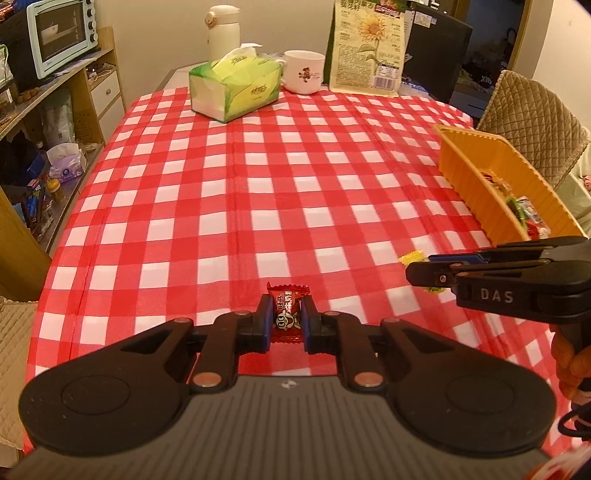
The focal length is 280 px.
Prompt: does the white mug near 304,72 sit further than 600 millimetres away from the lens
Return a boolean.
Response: false

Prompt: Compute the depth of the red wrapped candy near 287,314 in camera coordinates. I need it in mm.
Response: 136

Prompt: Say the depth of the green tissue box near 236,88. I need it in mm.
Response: 384

